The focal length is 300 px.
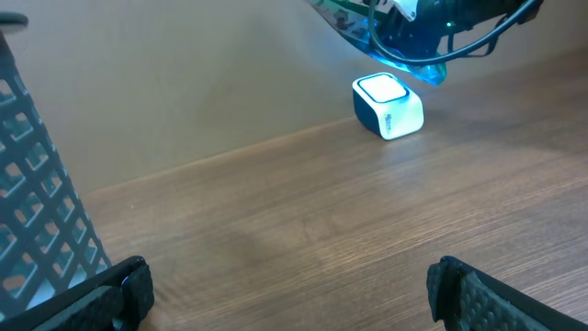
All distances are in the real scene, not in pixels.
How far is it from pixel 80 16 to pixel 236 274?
46.9cm

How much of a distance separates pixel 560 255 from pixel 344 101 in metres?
0.455

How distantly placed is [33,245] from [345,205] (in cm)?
31.5

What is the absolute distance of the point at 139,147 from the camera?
57.4cm

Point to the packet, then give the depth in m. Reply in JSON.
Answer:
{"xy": [368, 27], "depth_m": 0.383}

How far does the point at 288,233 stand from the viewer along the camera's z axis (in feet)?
1.217

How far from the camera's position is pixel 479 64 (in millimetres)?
694

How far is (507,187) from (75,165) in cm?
70.4

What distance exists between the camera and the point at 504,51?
69.7cm

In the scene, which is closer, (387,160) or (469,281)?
(469,281)

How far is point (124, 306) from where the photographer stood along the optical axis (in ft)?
0.270

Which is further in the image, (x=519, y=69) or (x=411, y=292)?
(x=519, y=69)

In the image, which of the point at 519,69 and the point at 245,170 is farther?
the point at 519,69

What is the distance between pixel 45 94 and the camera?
1.628 feet

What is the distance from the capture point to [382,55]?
0.397 meters

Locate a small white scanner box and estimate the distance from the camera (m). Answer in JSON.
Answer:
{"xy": [388, 105], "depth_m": 0.511}

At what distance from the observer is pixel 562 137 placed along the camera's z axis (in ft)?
1.433

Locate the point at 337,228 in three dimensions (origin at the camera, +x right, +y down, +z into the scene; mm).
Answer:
(52, 75, 362)

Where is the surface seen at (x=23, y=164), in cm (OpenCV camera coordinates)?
(-18.5, -0.2, 20.2)
